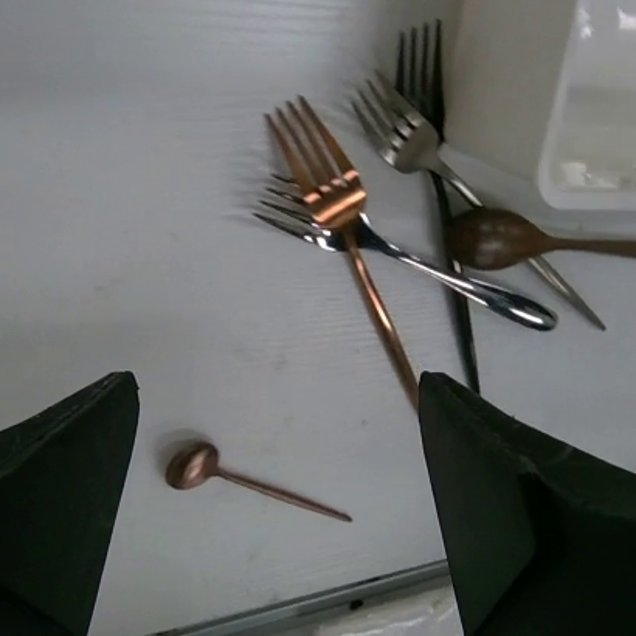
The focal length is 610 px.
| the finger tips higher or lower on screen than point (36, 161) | Lower. |
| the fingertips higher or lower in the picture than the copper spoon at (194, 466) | Higher. |
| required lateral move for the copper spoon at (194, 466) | Left. |
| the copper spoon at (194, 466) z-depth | 306 millimetres. |
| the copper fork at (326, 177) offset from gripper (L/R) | Right 19 millimetres. |
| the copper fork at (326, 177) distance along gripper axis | 140 millimetres. |
